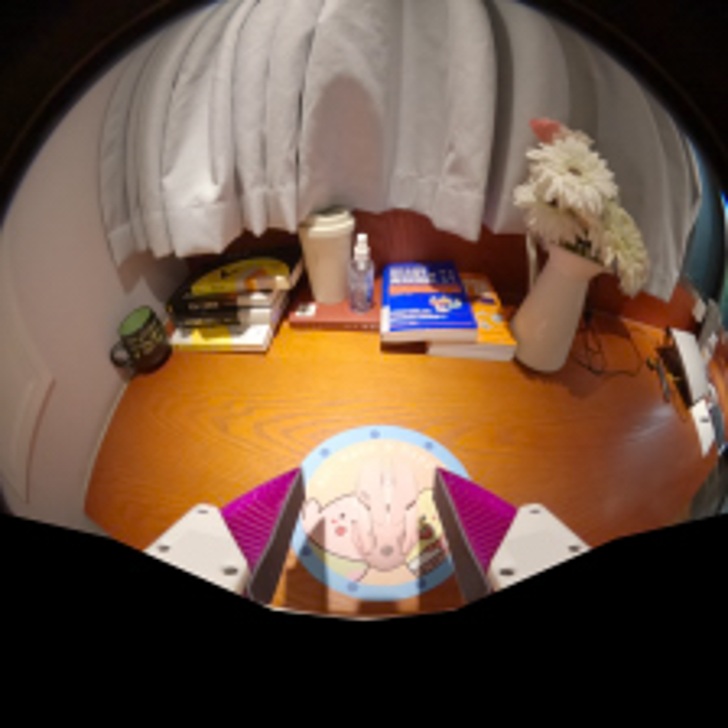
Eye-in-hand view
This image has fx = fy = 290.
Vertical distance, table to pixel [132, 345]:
7.6 centimeters.
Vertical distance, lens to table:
32.2 centimeters.
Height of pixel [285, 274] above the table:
9.7 centimeters.
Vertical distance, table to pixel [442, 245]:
9.4 centimeters.
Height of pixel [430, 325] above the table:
5.5 centimeters.
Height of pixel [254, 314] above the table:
5.1 centimeters.
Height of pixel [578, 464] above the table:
0.0 centimeters.
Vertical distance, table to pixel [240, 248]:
8.9 centimeters.
